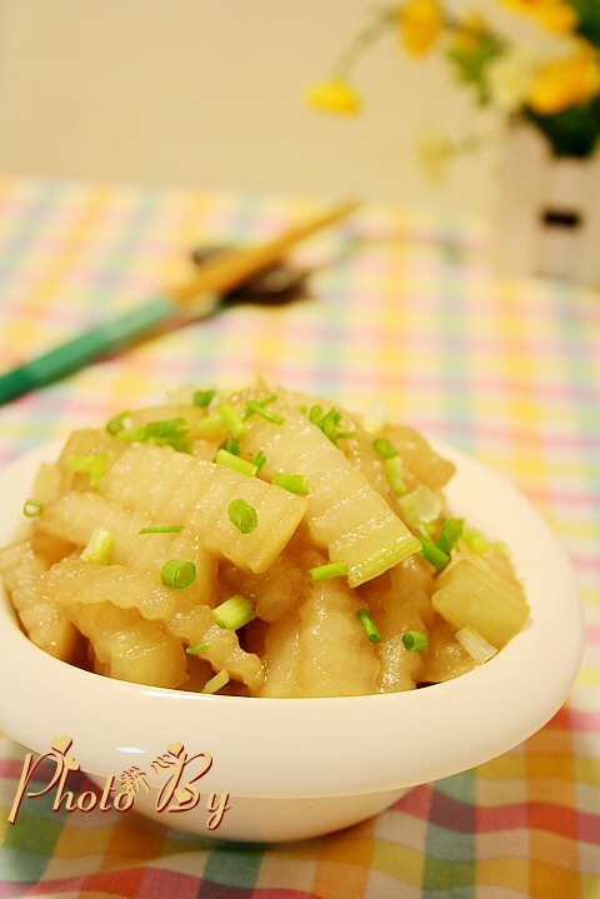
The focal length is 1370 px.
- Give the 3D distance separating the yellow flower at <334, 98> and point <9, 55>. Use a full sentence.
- The yellow flower at <334, 98> and point <9, 55> are 26.6 cm apart.
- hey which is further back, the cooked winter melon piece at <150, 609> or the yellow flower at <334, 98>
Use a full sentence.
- Between the cooked winter melon piece at <150, 609> and the yellow flower at <334, 98>, the one lying at greater depth is the yellow flower.
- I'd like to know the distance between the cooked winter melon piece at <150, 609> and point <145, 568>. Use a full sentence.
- Taking depth into account, the cooked winter melon piece at <150, 609> and point <145, 568> are 1.3 cm apart.
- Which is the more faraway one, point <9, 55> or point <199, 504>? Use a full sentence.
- Between point <199, 504> and point <9, 55>, the one that lies farther from the camera is point <9, 55>.
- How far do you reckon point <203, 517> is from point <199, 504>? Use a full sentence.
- The straight-line distance between point <203, 517> and point <199, 504> is 0.3 cm.
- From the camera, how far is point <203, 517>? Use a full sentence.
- From the viewpoint of this photo, point <203, 517> is 33.9 cm away.
